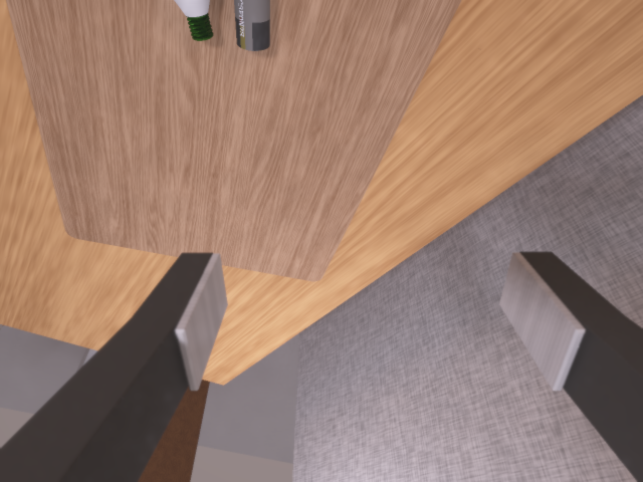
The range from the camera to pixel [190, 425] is 219 centimetres.
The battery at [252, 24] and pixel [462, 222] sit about 57 centimetres from each other.
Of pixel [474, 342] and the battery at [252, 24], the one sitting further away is pixel [474, 342].
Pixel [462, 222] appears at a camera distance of 75 centimetres.
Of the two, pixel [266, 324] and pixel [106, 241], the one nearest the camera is pixel [106, 241].
